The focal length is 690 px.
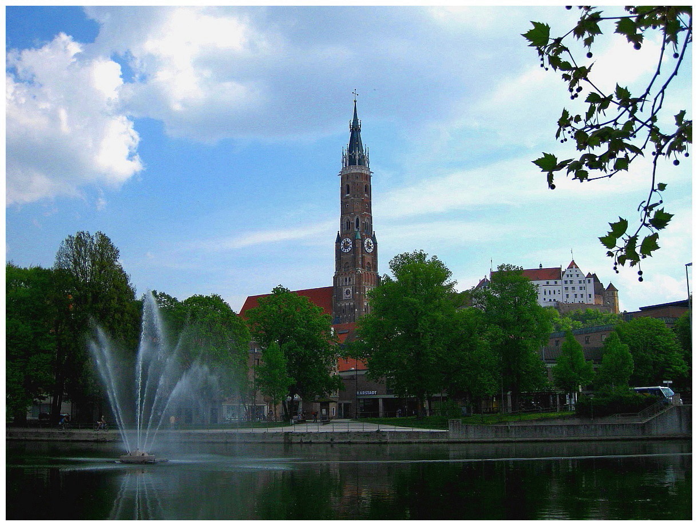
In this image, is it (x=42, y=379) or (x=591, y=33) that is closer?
(x=591, y=33)

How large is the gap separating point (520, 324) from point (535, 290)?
4.47 meters

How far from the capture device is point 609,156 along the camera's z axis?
7.32 metres

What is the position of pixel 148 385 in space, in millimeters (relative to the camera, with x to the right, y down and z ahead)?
(-18720, 11403, 64188)

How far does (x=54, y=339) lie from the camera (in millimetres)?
64312

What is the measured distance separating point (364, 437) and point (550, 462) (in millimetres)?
19735

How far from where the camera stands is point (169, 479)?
97.0 ft

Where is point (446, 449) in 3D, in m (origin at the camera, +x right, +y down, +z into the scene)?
(6.70, 12.79, 47.22)

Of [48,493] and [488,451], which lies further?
[488,451]

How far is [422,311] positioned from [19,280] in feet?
130

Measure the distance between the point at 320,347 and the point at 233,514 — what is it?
5720cm

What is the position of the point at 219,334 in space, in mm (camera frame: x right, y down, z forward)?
(-12875, 7077, 68312)

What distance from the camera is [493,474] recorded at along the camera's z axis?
30.2m

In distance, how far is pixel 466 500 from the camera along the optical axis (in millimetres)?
22547

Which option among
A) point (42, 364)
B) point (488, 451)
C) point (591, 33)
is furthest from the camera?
point (42, 364)

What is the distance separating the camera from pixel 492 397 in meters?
76.3

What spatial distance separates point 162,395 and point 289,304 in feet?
62.0

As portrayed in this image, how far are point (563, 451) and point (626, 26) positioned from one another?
136 ft

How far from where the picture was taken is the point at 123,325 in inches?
2574

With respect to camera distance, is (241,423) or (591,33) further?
(241,423)

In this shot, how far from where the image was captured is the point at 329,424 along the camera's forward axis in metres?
67.3

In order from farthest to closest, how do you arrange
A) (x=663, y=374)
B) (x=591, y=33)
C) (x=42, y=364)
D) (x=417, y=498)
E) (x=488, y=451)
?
(x=663, y=374) > (x=42, y=364) > (x=488, y=451) > (x=417, y=498) > (x=591, y=33)

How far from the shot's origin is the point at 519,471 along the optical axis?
3133 centimetres
